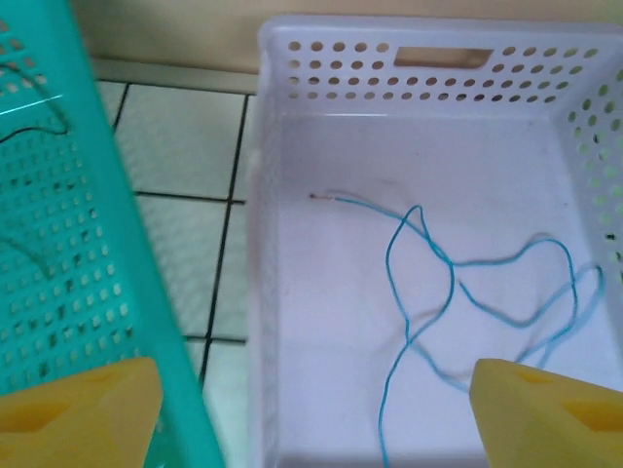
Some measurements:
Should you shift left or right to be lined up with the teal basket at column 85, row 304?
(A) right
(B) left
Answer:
(B) left
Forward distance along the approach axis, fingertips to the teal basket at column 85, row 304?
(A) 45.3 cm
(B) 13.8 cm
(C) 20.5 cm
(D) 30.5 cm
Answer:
(B) 13.8 cm
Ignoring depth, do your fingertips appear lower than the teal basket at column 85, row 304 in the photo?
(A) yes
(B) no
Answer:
(A) yes
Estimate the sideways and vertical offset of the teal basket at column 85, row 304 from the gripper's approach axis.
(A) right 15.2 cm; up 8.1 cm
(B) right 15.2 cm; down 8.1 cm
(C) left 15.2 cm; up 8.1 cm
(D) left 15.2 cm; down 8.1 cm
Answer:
(D) left 15.2 cm; down 8.1 cm
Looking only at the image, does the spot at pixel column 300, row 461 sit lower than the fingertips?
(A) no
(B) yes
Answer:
(B) yes
